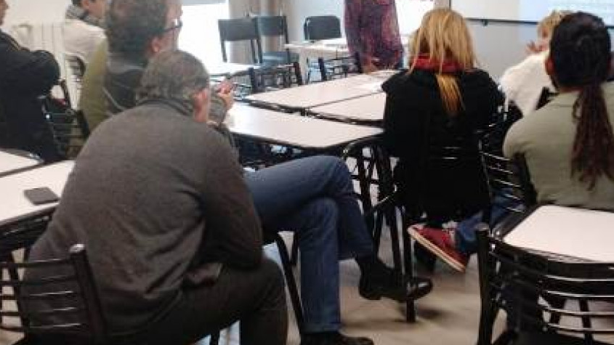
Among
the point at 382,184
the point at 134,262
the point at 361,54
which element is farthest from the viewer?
the point at 361,54

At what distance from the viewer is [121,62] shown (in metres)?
2.70

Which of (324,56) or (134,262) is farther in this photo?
(324,56)

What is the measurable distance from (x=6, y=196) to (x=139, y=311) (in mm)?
737

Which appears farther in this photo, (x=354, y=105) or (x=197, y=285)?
(x=354, y=105)

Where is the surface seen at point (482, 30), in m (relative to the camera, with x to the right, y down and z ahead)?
(1.36, -1.10, 5.79)

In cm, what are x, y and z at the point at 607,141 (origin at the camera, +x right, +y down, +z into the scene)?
(80, -8, 196)

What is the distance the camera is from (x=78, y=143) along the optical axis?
307 cm

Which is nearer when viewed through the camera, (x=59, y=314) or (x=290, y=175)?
(x=59, y=314)

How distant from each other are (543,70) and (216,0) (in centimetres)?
459

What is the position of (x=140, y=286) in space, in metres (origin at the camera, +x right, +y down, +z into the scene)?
(-0.37, 0.25, 1.74)

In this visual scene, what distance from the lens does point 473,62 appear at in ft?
9.56

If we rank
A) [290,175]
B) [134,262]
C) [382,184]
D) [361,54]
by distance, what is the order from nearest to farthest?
[134,262] → [290,175] → [382,184] → [361,54]

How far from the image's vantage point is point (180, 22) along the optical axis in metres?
2.92

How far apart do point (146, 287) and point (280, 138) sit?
3.98 ft

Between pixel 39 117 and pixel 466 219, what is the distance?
1982 mm

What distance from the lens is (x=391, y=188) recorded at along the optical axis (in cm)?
305

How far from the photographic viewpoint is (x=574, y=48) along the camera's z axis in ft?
6.61

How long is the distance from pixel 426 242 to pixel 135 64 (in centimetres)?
124

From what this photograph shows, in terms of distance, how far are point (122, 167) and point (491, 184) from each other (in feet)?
4.69

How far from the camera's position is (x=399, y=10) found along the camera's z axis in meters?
6.56

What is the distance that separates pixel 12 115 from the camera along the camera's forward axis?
3.45 metres

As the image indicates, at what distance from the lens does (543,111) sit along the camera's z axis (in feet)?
6.84
